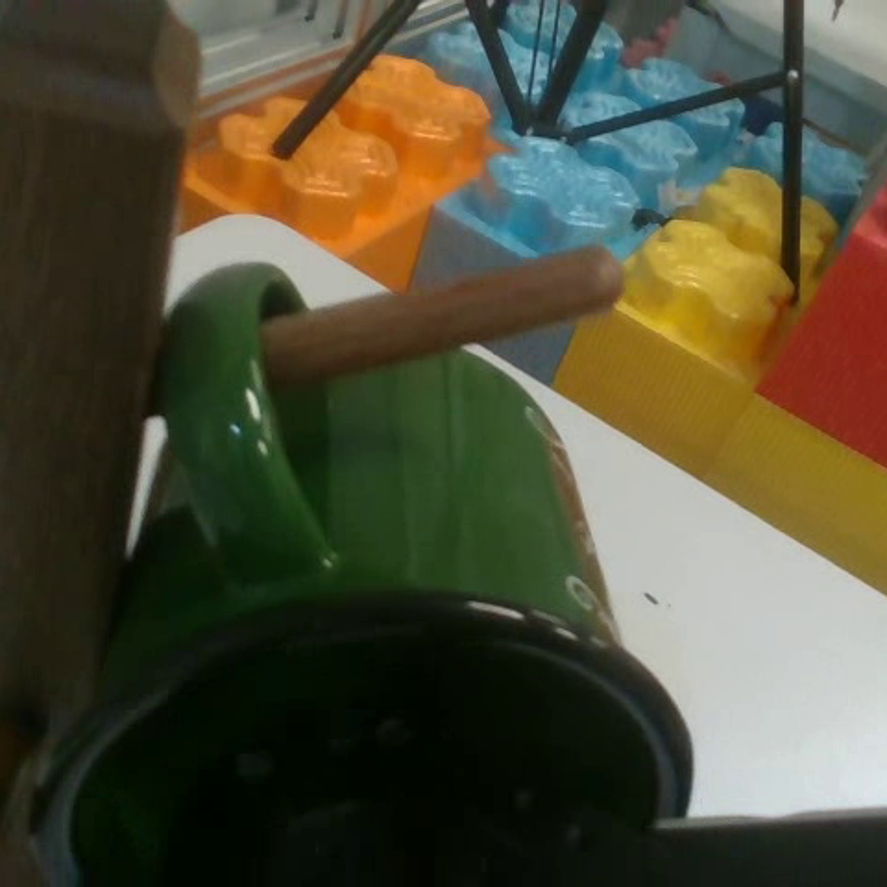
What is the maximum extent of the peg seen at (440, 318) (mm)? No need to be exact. 46 millimeters.
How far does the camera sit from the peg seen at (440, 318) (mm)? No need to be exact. 139 millimeters.
